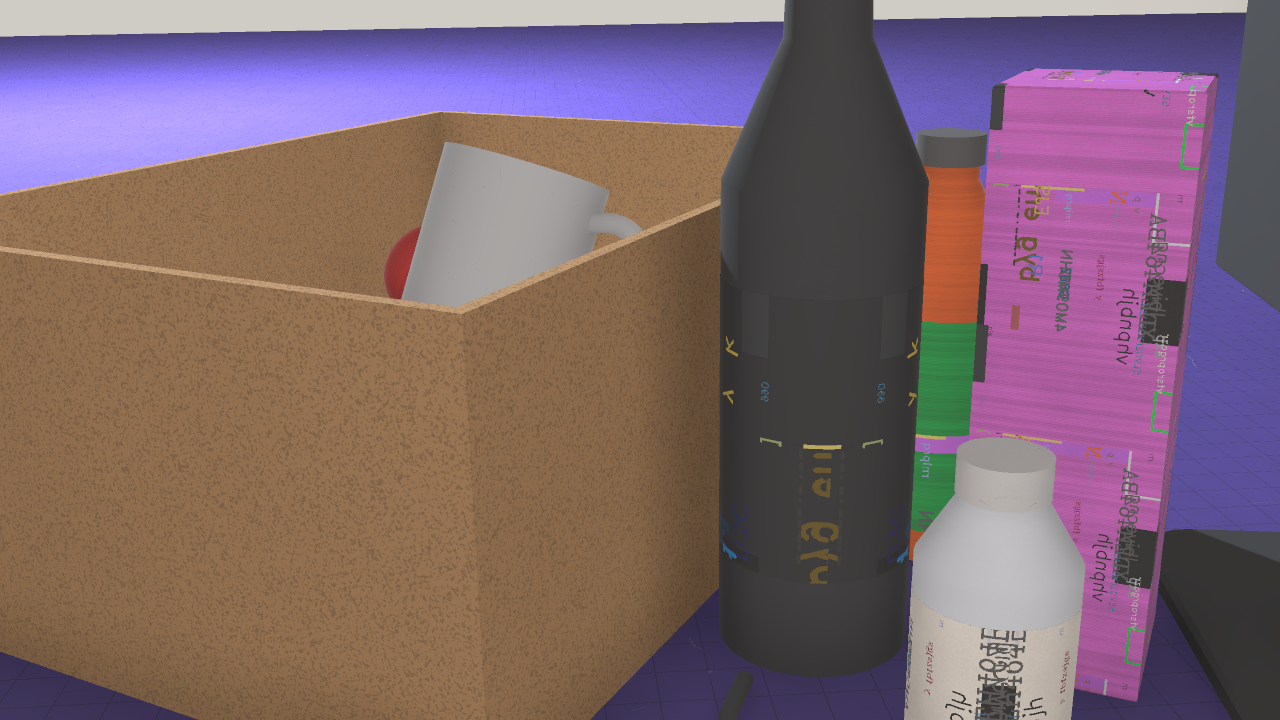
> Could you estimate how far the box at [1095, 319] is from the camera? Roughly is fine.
It's 445 mm away.
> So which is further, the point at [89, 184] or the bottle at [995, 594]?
The point at [89, 184] sits farther back.
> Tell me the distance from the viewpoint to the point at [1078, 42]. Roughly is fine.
About 3626 mm.
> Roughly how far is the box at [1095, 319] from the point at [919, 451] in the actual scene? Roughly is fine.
It's about 144 mm.
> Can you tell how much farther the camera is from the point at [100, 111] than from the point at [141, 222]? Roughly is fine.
The point at [100, 111] is farther by 1727 mm.
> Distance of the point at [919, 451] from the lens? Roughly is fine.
Its depth is about 575 mm.
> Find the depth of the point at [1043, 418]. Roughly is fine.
Approximately 463 mm.
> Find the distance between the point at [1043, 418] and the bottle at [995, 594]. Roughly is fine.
Around 95 mm.
